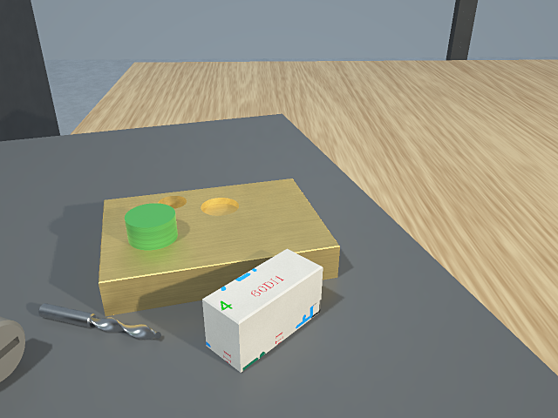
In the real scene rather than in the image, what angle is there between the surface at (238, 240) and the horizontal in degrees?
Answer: About 0 degrees.
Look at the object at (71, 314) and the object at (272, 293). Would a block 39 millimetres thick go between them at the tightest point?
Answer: No.
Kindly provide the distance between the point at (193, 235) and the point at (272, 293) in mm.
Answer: About 81 millimetres.
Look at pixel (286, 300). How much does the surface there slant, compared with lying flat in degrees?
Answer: About 90 degrees.
